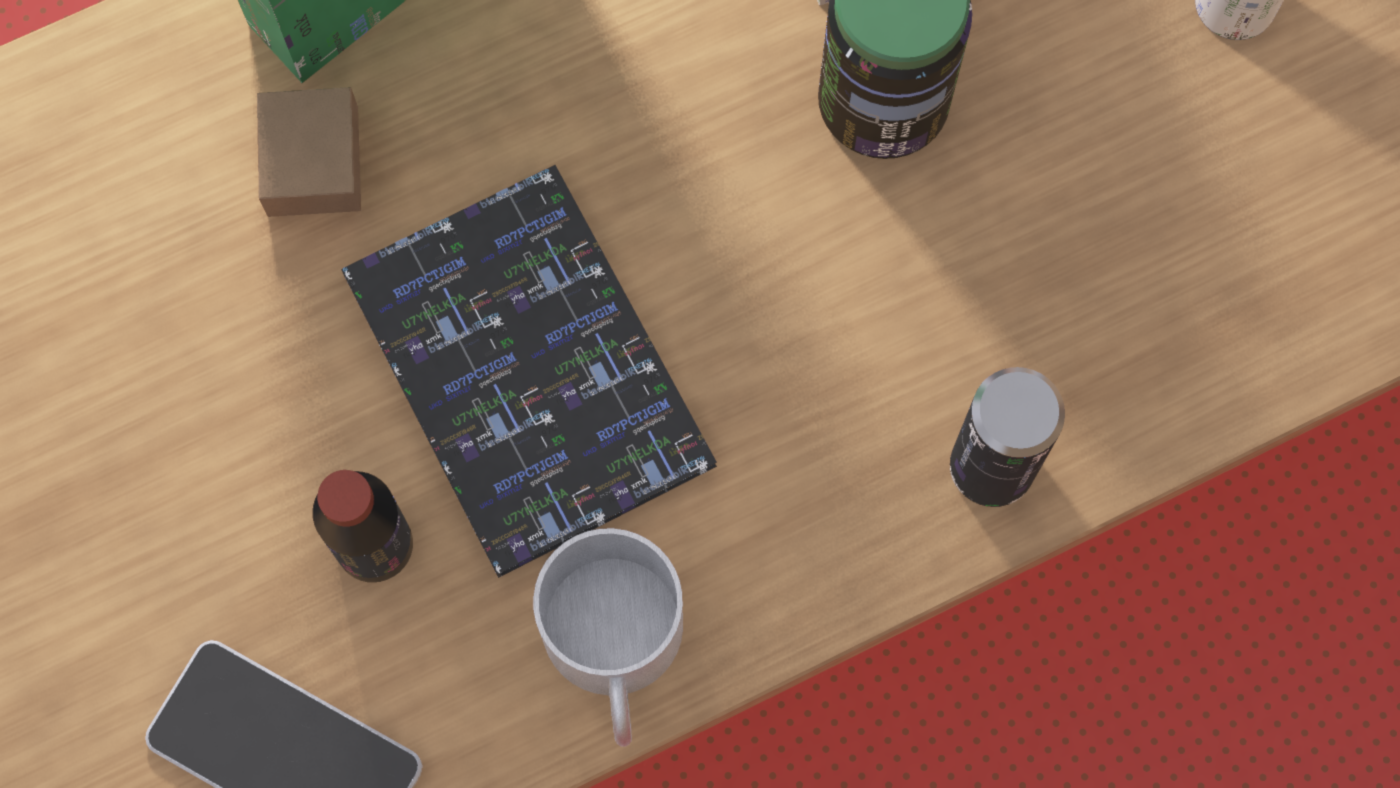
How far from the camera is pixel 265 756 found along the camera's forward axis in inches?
56.67

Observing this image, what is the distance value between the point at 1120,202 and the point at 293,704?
0.606 m

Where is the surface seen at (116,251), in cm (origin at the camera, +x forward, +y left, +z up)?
(153.4, 37.1, 9.1)

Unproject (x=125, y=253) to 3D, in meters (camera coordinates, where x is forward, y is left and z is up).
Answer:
(1.534, 0.365, 0.089)

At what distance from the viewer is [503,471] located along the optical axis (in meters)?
1.483

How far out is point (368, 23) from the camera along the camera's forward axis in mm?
1566

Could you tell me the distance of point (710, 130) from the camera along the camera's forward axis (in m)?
1.557

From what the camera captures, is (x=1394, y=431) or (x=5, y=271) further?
(x=1394, y=431)

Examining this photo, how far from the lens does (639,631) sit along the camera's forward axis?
146.4 centimetres

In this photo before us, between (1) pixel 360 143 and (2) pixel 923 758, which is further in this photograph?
(2) pixel 923 758

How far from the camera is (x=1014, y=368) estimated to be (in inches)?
54.21

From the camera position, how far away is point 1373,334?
1520 mm

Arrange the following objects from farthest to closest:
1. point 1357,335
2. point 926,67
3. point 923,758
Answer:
point 923,758
point 1357,335
point 926,67

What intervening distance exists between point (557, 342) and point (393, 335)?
0.103 metres

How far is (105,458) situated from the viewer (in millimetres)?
1497

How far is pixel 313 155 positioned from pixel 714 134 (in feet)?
0.840

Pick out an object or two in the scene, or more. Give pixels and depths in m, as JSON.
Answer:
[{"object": "box", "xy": [308, 152], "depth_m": 1.516}, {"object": "mug", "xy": [610, 616], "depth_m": 1.467}]

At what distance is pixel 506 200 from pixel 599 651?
0.294 m
